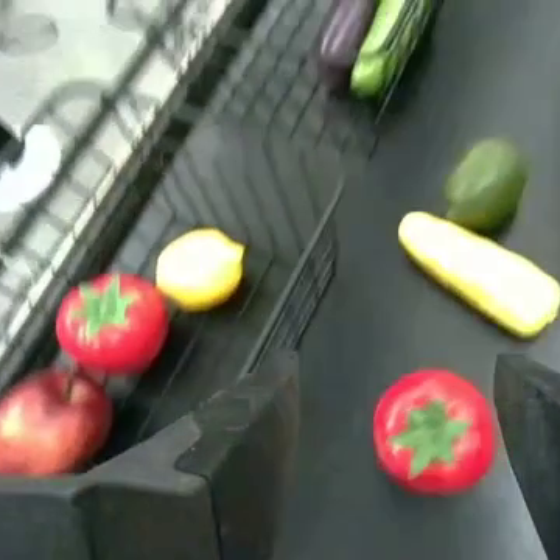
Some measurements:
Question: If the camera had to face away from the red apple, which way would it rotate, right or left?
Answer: right

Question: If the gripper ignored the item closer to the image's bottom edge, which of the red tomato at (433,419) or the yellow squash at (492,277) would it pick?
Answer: the yellow squash

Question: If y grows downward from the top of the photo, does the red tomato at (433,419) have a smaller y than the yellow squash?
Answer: no

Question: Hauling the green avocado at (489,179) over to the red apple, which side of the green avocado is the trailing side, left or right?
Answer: right

